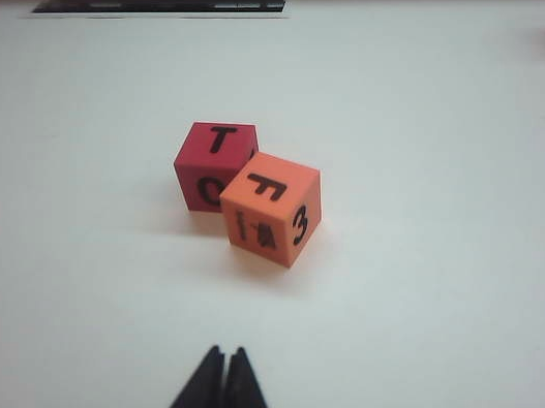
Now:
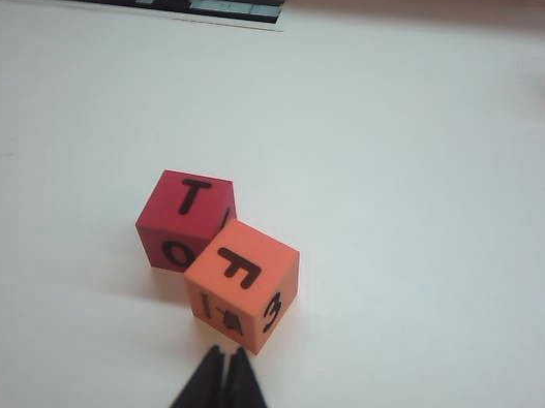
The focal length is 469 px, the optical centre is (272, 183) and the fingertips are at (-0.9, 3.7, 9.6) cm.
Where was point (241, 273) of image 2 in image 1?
[269, 190]
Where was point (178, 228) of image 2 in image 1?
[210, 164]
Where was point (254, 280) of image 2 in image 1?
[282, 194]
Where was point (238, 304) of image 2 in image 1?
[269, 212]
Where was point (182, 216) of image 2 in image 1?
[213, 154]
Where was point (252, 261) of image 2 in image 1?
[278, 181]
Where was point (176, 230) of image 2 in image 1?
[209, 165]
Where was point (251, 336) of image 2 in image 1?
[284, 246]
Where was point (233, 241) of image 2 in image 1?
[259, 167]
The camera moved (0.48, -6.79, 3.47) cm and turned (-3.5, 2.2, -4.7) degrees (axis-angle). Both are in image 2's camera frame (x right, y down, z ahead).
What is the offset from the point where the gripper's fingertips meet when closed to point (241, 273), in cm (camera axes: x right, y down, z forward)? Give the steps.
Match in image 1: (269, 190)
Lens distortion: small
Corrected for the turn = (269, 190) rotated by (3.5, -2.2, 4.7) degrees = (252, 160)
Disparity in y = 160 - 273 = -113 px
Pixels from centre = 160 - 183 = -23 px
Depth = (focal length * move down - pixels from centre * move ahead) / disparity = (469 * (-6.79) - (-23) * 3.47) / (-113) = (-3184.51 - (-79.81)) / (-113) = -3104.7 / (-113) = 27.5 cm
Right of the camera = (x - centre x) * depth / focal length = (241 - 272) * 27.5 / 469 = -1.8 cm
Down from the camera = (y - centre y) * depth / focal length = (273 - 183) * 27.5 / 469 = 5.3 cm
From the fingertips = (right, down, depth) - fingertips = (-1.8, 5.3, 27.5) - (-0.9, 3.7, 9.6) = (-0.9, 1.6, 17.9) cm
Between the fingers? no
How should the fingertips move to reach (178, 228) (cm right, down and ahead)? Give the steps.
Match in image 1: (210, 164)
Lens distortion: small
Corrected for the turn = (210, 164) rotated by (3.5, -2.2, 4.7) degrees = (194, 129)
Disparity in y = 129 - 228 = -99 px
Pixels from centre = 129 - 183 = -54 px
Depth = (focal length * move down - pixels from centre * move ahead) / disparity = (469 * (-6.79) - (-54) * 3.47) / (-99) = (-3184.51 - (-187.38)) / (-99) = -2997.13 / (-99) = 30.3 cm
Right of the camera = (x - centre x) * depth / focal length = (178 - 272) * 30.3 / 469 = -6.1 cm
Down from the camera = (y - centre y) * depth / focal length = (228 - 183) * 30.3 / 469 = 2.9 cm
From the fingertips = (right, down, depth) - fingertips = (-6.1, 2.9, 30.3) - (-0.9, 3.7, 9.6) = (-5.2, -0.8, 20.7) cm
Between the fingers? no
